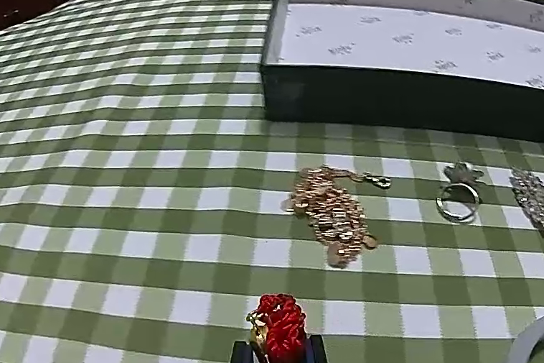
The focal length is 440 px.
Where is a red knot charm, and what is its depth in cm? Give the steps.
Location: (278, 331)
Edges: (254, 344), (306, 332)
Apparent size = sqrt((306 - 254)^2 + (344 - 332)^2) = 53 px
Real size ≈ 1.4 cm
Distance = focal length * real size / apparent size = 440 * 1.4 / 53 = 11.6 cm
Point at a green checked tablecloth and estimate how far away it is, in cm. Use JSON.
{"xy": [21, 231], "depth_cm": 19.0}
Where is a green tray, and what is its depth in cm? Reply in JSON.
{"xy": [453, 108], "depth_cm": 21.6}
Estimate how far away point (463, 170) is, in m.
0.20
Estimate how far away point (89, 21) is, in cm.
37.5
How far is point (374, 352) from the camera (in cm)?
14.8
